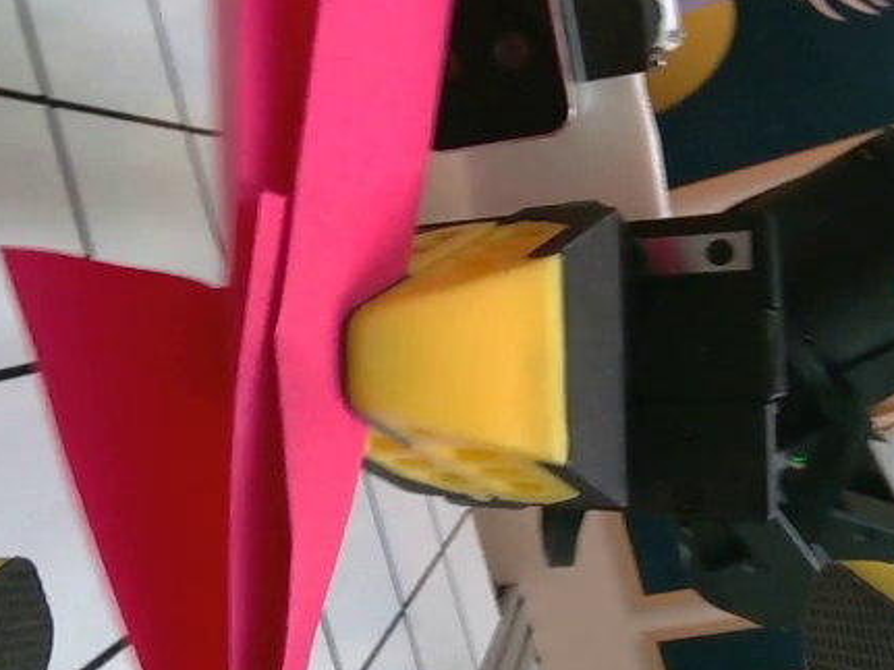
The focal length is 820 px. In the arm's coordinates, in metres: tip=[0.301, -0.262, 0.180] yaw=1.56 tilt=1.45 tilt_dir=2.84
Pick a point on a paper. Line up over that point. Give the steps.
Paper: pixel (295, 274)
Where the gripper would land: left of the image
Gap right in the image: about -0.018 m (measured in the arm's xy plane; from this camera angle, the point appears right of the landing spot)
Gap up in the image: about 0.041 m
Image right, in the arm's axes = (cos(yaw), sin(yaw)) = (cos(1.56), sin(1.56)) = (0.011, 1.000)
Image up, in the arm's axes = (-sin(yaw), cos(yaw)) = (-1.000, 0.011)
Move = gap right * image right + gap up * image up = -0.018 * (0.011, 1.000) + 0.041 * (-1.000, 0.011) = (-0.041, -0.018) m
Goal = tip + move = (0.301, -0.262) + (-0.041, -0.018) = (0.260, -0.280) m
Distance to move = sqrt((-0.041)^2 + (-0.018)^2) = 0.045 m
Lined up to begin with (within 0.02 m)? 0.045 >= 0.02, so no
